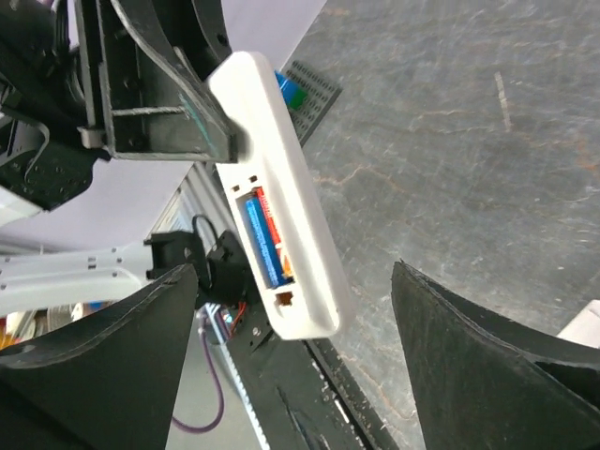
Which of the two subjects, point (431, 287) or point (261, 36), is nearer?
point (431, 287)

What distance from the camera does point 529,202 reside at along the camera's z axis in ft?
1.18

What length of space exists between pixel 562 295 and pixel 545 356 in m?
0.31

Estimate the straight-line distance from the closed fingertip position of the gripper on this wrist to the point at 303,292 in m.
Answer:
0.03

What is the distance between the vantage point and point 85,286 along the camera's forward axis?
1.461ft

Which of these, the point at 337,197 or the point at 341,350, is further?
the point at 337,197

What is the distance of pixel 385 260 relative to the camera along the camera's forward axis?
0.45m

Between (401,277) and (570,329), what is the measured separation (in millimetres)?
258

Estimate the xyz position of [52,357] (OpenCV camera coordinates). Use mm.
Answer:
(-41, 22, 67)

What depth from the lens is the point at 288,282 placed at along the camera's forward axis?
18.2cm

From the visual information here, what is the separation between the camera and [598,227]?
0.32 metres

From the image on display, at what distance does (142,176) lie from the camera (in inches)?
30.32

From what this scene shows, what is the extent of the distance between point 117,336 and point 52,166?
0.880ft

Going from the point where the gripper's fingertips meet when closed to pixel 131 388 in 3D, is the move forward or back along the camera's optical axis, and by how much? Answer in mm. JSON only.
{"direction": "back", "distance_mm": 59}

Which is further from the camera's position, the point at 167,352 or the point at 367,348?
the point at 367,348

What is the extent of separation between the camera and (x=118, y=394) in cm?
8.4

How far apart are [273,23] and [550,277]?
0.58m

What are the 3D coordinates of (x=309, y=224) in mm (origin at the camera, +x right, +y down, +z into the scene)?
(4, 0, 170)

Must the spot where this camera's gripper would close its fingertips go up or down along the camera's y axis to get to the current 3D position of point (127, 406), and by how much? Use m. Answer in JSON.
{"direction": "down", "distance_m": 0.023}

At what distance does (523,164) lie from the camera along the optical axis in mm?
371

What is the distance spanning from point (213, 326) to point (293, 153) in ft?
1.64

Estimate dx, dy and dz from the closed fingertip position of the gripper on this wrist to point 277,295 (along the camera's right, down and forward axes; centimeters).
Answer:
(-0.7, 1.5, 3.6)

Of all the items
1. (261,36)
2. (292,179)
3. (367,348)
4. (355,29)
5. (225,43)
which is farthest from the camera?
(261,36)

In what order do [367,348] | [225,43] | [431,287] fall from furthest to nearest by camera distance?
1. [367,348]
2. [225,43]
3. [431,287]

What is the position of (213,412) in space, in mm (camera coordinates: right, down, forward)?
(-123, 265, 570)

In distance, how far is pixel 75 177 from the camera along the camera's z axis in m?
0.31

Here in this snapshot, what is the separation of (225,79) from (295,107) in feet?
1.45
